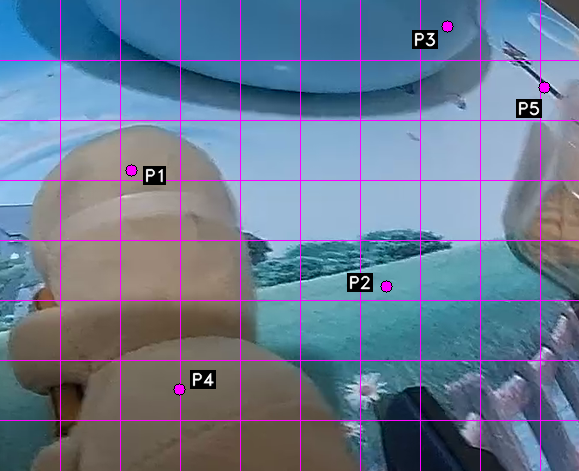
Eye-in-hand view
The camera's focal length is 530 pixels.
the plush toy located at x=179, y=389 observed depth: 73 mm
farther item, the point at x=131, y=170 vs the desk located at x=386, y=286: The desk located at x=386, y=286
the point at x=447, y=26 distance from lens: 177 mm
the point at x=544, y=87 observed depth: 255 mm
